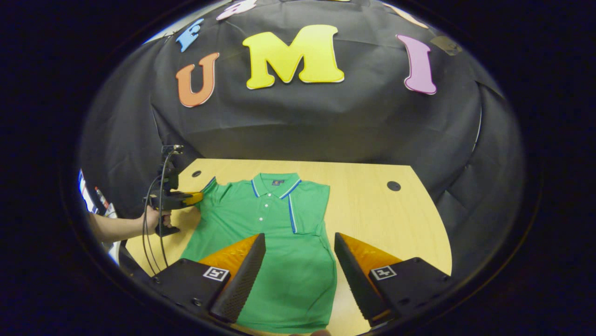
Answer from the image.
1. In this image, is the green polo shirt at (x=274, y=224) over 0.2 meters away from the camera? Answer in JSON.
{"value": true}
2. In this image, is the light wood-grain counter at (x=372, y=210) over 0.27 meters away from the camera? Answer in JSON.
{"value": true}
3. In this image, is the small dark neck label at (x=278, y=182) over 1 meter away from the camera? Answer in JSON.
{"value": false}
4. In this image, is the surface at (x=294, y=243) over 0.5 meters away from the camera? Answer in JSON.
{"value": false}
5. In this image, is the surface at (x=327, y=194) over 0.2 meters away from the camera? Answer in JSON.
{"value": true}
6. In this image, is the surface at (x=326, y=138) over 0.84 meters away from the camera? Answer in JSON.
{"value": false}
